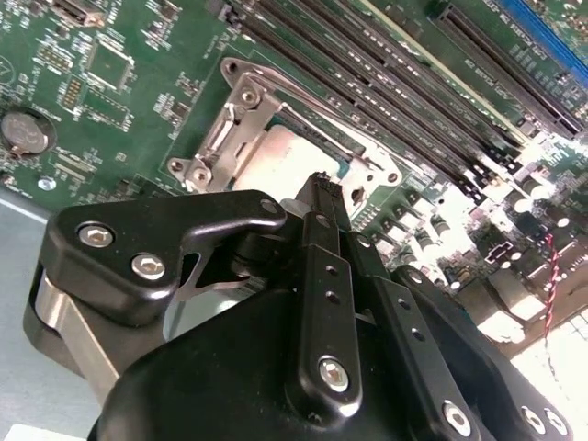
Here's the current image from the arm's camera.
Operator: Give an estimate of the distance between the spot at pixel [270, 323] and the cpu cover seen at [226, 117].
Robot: 113 mm
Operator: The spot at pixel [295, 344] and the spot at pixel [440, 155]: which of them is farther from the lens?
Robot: the spot at pixel [440, 155]
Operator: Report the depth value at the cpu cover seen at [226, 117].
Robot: 165 mm
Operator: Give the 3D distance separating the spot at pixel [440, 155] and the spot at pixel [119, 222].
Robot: 154 mm
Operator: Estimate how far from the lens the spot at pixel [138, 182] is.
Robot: 188 mm
